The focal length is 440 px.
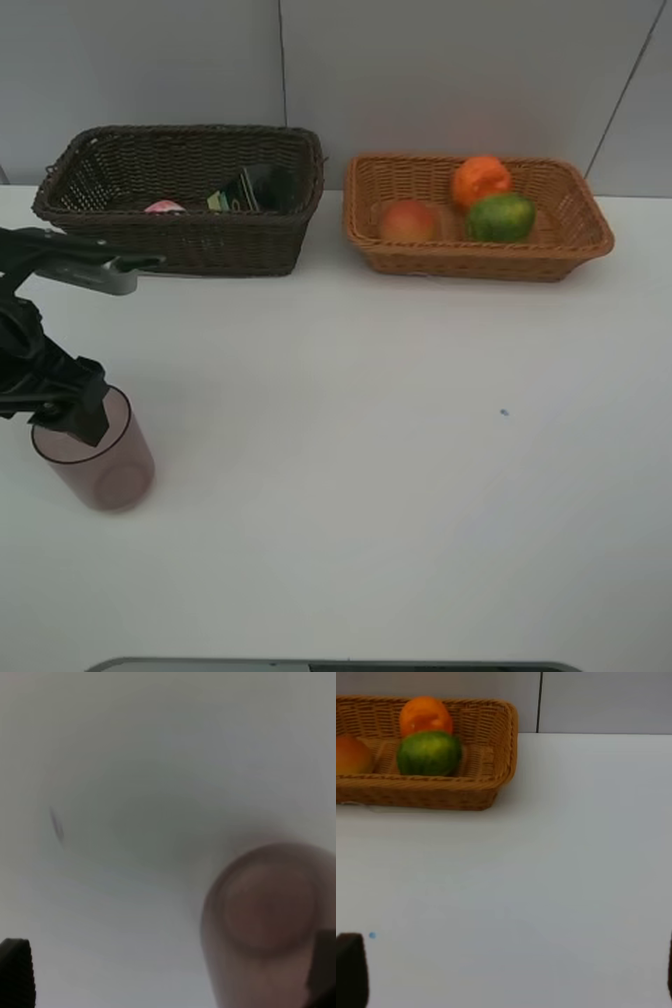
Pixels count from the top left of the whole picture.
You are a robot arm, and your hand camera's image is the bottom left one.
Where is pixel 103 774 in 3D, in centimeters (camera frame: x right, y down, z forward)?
(-2.3, -2.4, 15.8)

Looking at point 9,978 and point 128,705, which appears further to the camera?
point 128,705

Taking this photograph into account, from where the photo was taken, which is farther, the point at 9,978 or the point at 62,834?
the point at 62,834

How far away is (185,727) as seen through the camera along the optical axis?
156 millimetres

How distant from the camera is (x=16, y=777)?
15.6cm

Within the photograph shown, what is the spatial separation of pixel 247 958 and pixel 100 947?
59mm

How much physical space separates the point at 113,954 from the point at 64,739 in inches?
3.32

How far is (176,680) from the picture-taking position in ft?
0.500

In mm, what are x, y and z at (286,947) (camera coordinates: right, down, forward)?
(47, 43, 176)

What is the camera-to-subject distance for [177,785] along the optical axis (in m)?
0.161

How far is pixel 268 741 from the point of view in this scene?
0.159 metres

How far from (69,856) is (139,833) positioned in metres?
0.027

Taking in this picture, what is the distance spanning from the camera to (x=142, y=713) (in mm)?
154

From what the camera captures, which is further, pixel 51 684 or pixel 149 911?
pixel 149 911

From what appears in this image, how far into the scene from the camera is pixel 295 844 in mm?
169

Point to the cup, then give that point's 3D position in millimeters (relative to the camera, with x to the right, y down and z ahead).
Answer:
[266, 914], at (39, 29, 175)

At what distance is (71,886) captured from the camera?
16.7cm

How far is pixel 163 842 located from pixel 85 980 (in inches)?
2.55
